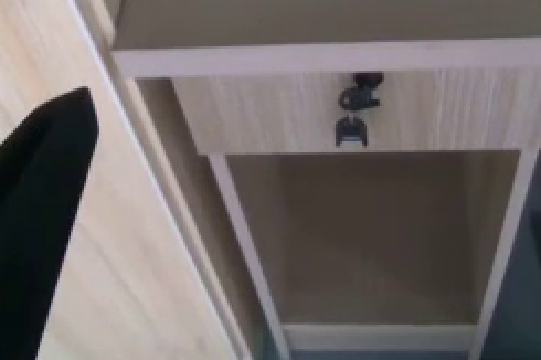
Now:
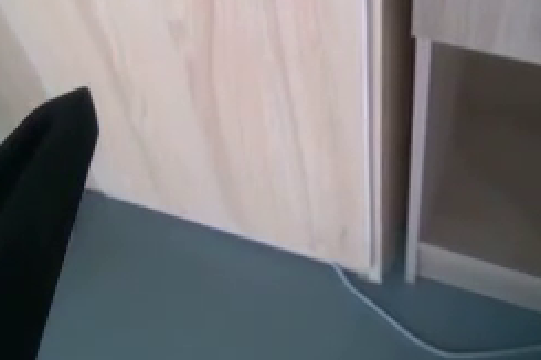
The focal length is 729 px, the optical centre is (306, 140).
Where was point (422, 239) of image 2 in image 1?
[285, 321]
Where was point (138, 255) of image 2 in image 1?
out of view
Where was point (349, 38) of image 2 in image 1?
[133, 174]
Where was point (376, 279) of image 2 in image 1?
out of view
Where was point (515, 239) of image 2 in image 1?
[376, 292]
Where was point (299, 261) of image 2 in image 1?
out of view
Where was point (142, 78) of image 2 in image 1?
out of view
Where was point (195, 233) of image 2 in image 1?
out of view
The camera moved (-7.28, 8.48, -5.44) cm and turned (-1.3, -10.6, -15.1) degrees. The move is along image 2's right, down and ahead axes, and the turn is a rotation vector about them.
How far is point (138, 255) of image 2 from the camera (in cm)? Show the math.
Match in image 1: out of view, so can't triangulate
Depth by eye ≈ 119.5 cm
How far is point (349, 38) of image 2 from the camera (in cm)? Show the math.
Match in image 1: (133, 174)
Lens distortion: small
Corrected for the turn = (133, 174) rotated by (1.3, 10.6, 15.1) degrees = (269, 129)
Parallax in y = 129 - 38 = 91 px
Pixels from centre = 129 - 140 = -11 px
Depth = (focal length · move down - pixels from centre · move ahead) / parallax = (729 · 8.48 - (-11) · (-5.44)) / 91 = (6181.92 - 59.84) / 91 = 6122.08 / 91 = 67.3 cm
